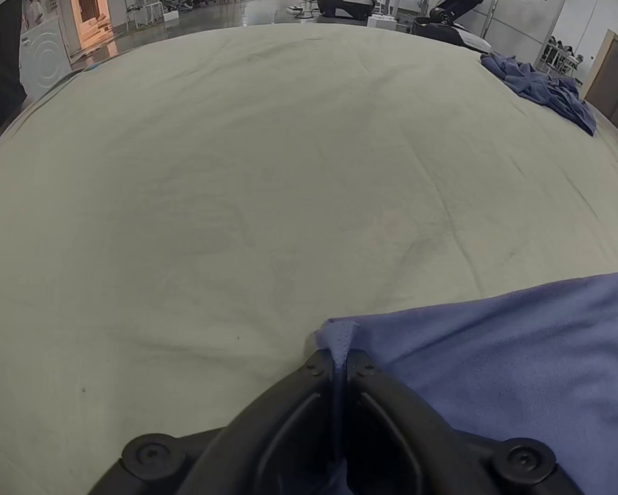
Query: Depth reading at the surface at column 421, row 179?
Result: ~0.16 m.
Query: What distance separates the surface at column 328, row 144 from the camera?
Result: ~0.18 m.
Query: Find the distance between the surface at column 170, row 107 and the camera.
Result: ~0.22 m.
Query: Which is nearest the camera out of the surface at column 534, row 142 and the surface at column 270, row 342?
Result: The surface at column 270, row 342.
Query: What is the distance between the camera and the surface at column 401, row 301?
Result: ~0.12 m.
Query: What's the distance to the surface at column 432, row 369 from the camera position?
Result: ~0.10 m.
